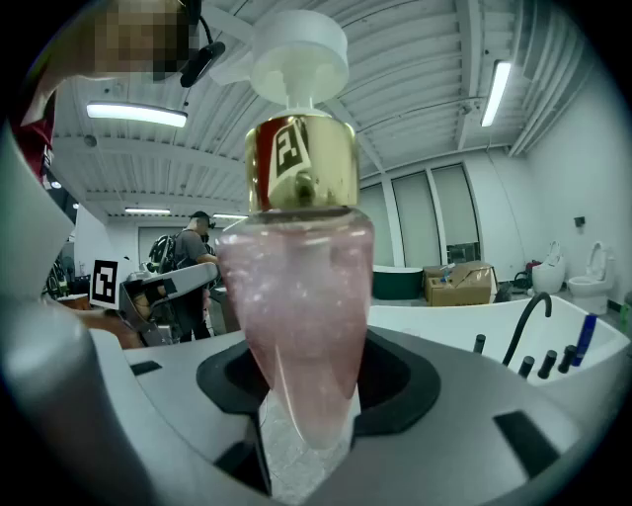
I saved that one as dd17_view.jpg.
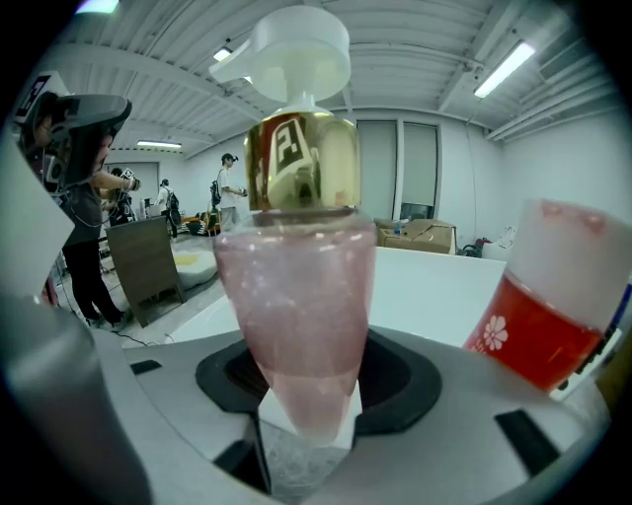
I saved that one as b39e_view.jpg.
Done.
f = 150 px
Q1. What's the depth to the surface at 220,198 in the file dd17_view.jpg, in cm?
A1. 398

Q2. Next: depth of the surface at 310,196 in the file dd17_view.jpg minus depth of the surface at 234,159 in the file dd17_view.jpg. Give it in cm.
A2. -235

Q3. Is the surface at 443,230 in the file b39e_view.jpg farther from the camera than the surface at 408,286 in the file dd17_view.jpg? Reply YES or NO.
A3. NO.

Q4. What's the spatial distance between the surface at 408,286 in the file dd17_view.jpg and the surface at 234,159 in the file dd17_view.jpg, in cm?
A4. 416

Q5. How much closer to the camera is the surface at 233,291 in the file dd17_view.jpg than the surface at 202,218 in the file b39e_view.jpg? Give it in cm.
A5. 397

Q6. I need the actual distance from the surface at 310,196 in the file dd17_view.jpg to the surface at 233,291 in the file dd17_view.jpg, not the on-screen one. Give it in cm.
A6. 6

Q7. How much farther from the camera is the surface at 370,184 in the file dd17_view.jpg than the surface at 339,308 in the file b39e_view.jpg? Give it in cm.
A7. 351

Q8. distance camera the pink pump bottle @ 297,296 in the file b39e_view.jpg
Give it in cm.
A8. 6

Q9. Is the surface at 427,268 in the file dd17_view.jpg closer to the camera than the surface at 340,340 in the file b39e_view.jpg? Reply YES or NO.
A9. NO.

